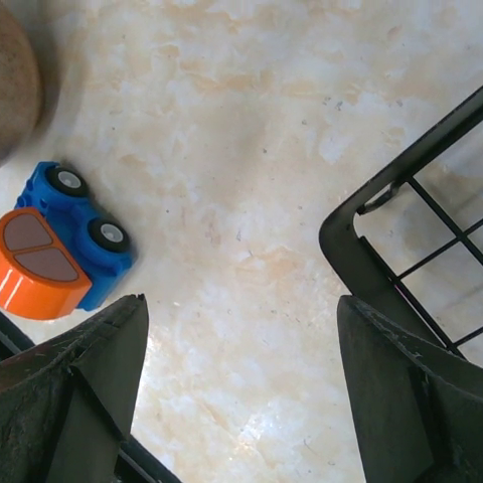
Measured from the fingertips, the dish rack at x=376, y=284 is 8.8 centimeters away.
